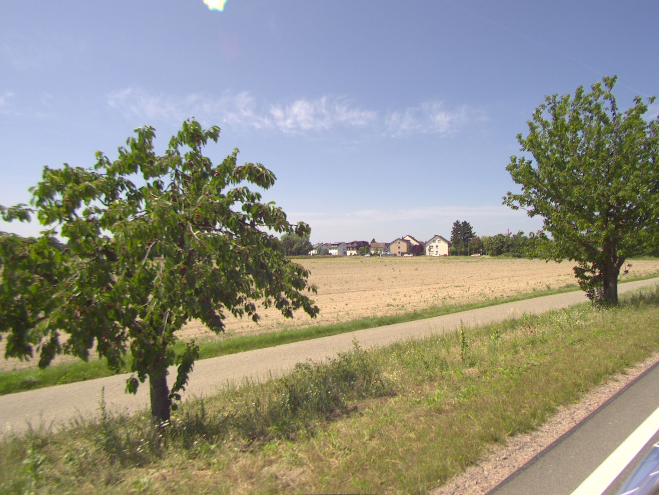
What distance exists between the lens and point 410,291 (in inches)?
1033

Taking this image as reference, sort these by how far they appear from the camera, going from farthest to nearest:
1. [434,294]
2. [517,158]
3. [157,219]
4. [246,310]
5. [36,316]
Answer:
[434,294] > [246,310] > [517,158] > [36,316] > [157,219]

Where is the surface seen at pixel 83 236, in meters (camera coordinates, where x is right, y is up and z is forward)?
(-2.41, 0.10, 4.07)

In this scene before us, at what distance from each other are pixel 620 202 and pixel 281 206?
14644 mm

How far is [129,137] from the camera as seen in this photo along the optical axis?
15.2 ft

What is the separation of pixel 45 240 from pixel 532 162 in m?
14.4

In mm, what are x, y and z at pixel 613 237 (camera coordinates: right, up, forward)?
(9660, 334, 13679)

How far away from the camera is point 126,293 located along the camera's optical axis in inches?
148

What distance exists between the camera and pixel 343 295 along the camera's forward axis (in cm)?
2426

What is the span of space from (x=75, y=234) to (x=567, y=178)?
15139 mm

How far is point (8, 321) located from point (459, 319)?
1437 cm

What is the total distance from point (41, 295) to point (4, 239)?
609 millimetres

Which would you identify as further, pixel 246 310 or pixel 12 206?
pixel 246 310

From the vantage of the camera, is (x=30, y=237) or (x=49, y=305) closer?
(x=30, y=237)

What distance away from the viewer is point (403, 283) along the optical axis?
3197 cm

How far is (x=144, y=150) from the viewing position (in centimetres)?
527

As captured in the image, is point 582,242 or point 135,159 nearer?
point 135,159

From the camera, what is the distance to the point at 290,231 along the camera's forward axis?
4.95 meters

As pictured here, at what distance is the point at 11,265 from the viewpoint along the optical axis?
3809mm

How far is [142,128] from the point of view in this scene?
177 inches

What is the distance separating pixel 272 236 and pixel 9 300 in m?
2.83

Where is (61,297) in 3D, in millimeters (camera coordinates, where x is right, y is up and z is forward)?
(-2516, -448, 3905)

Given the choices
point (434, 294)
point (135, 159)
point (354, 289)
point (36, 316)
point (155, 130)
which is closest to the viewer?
point (36, 316)
